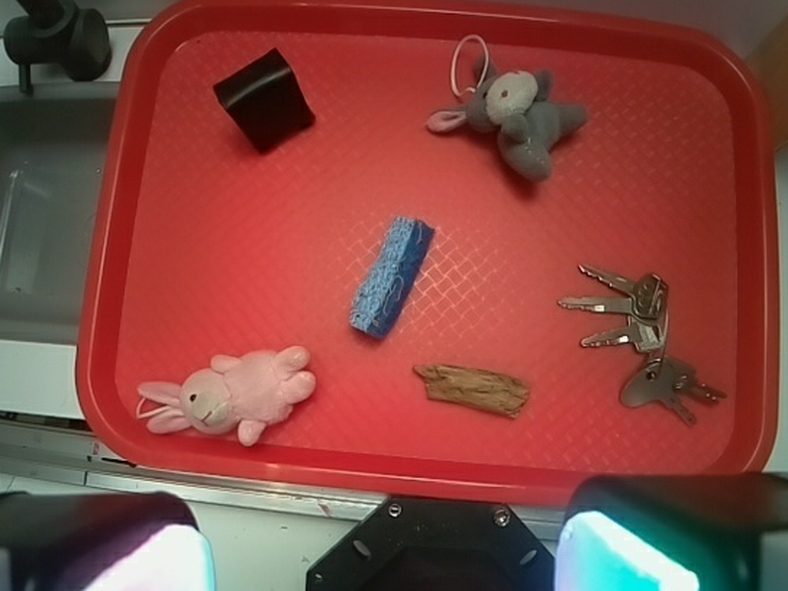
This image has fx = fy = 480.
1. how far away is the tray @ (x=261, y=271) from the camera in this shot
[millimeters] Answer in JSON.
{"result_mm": 292}
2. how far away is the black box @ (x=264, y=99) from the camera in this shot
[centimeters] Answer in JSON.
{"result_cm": 26.1}
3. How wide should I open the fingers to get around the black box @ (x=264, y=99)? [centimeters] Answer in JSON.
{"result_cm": 4.2}
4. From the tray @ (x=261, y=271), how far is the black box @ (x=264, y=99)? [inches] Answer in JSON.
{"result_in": 3.8}
